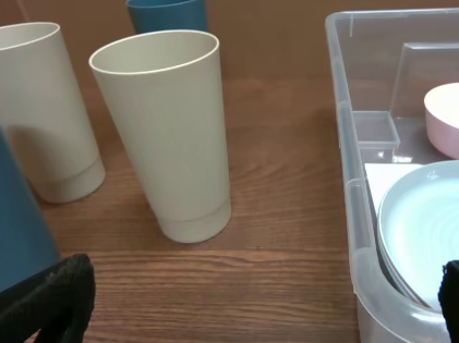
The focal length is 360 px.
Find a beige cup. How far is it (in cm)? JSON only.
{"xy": [180, 85], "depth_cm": 22.5}
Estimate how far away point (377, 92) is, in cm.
45.5
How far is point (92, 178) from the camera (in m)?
0.380
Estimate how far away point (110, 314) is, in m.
0.263
